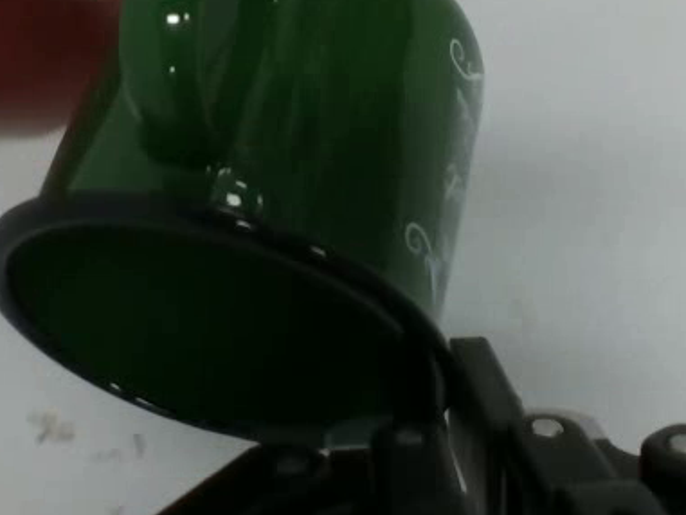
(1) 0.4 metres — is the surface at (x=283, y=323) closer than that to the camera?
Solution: yes
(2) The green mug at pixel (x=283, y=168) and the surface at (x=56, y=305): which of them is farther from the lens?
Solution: the surface at (x=56, y=305)
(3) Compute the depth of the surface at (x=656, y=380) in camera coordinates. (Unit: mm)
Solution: about 287 millimetres
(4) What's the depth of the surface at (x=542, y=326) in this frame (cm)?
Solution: about 29 centimetres
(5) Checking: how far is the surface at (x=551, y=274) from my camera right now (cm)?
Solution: about 29 centimetres
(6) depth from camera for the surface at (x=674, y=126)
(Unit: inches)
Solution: about 11 inches
